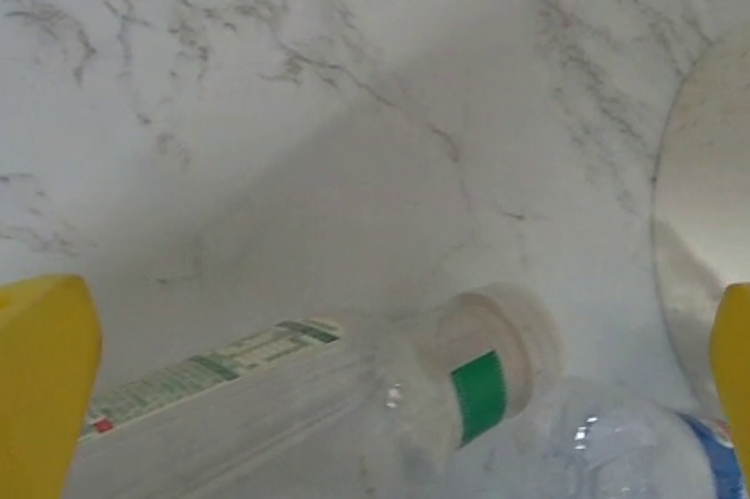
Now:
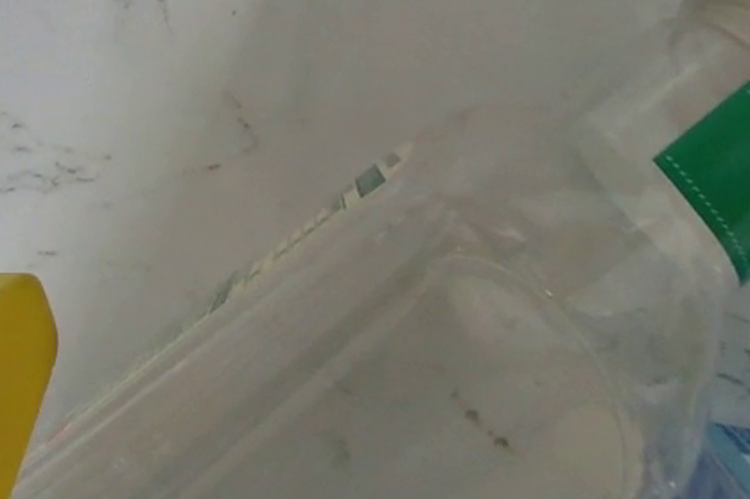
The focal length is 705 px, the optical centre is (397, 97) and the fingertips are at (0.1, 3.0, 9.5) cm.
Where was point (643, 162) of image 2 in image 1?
[445, 372]
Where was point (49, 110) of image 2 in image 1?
[71, 193]
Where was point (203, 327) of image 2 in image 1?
[224, 389]
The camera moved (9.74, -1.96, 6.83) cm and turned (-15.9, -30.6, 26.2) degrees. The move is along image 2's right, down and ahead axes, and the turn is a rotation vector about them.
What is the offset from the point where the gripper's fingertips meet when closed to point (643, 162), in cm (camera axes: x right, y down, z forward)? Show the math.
In image 1: (445, 372)
Lens distortion: small
Without the rotation = (445, 372) rotated by (15.9, 30.6, -26.2) degrees = (954, 51)
Disparity in x = 954 - 643 = 311 px
Pixels from centre = 954 - 397 = 557 px
Depth = (focal length * move right - pixels from centre * move ahead) / disparity = (705 * 9.74 - 557 * 6.83) / 311 = (6866.7 - 3804.31) / 311 = 3062.39 / 311 = 9.8 cm
Right of the camera = (x - centre x) * depth / focal length = (643 - 397) * 9.8 / 705 = 3.4 cm
Down from the camera = (y - centre y) * depth / focal length = (162 - 97) * 9.8 / 705 = 0.9 cm
From the fingertips = (right, down, depth) - fingertips = (3.4, 0.9, 9.8) - (0.1, 3.0, 9.5) = (3.3, -2.1, 0.3) cm
Between the fingers? maybe
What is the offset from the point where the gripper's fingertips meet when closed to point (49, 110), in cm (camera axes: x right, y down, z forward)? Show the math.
In image 1: (71, 193)
Lens distortion: small
Without the rotation = (71, 193) rotated by (15.9, 30.6, -26.2) degrees = (485, 38)
Disparity in x = 485 - 49 = 436 px
Pixels from centre = 485 - 397 = 88 px
Depth = (focal length * move right - pixels from centre * move ahead) / disparity = (705 * 9.74 - 88 * 6.83) / 436 = (6866.7 - 601.04) / 436 = 6265.66 / 436 = 14.4 cm
Right of the camera = (x - centre x) * depth / focal length = (49 - 397) * 14.4 / 705 = -7.1 cm
Down from the camera = (y - centre y) * depth / focal length = (110 - 97) * 14.4 / 705 = 0.3 cm
From the fingertips = (right, down, depth) - fingertips = (-7.1, 0.3, 14.4) - (0.1, 3.0, 9.5) = (-7.2, -2.7, 4.9) cm
Between the fingers? no
